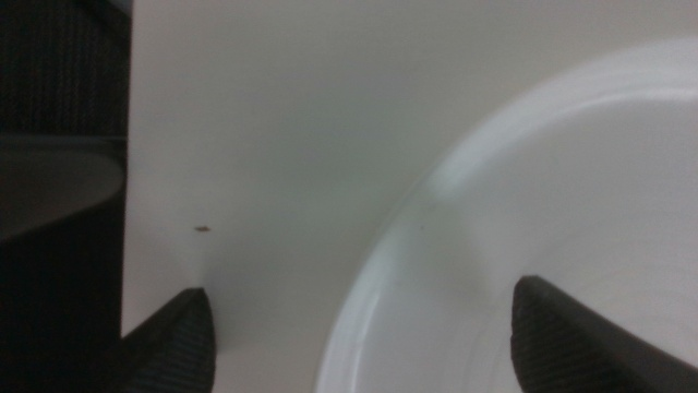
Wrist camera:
The white bowl at 545,197 is located 2.3 inches from the end effector's fingertips.
